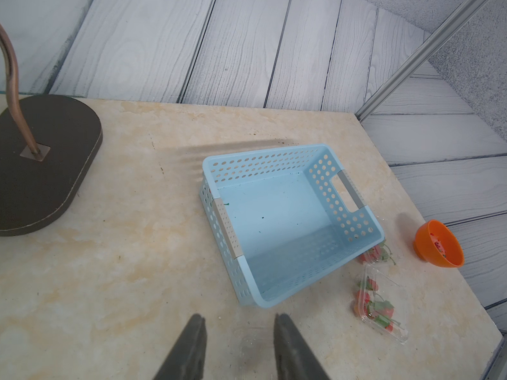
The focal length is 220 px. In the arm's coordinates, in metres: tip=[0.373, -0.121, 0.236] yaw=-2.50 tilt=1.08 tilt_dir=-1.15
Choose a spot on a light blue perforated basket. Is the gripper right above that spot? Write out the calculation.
Light blue perforated basket: at (287, 231)
Going straight down, the gripper lands at: (165, 332)
Error right in the picture ≈ 0.199 m
Error up in the picture ≈ 0.153 m
Picture right, in the arm's axes = (cos(yaw), sin(yaw)) = (cos(-2.50), sin(-2.50)) = (-0.801, -0.598)
Picture up, in the arm's axes = (-sin(yaw), cos(yaw)) = (0.598, -0.801)
Move = error right * picture right + error up * picture up = 0.199 * (-0.801, -0.598) + 0.153 * (0.598, -0.801) = (-0.068, -0.242) m
Target = tip + move = (0.373, -0.121) + (-0.068, -0.242) = (0.305, -0.363) m
Distance to move = sqrt((-0.068)^2 + (-0.242)^2) = 0.251 m
Lined up (within 0.02 m)? 0.251 >= 0.02, so no
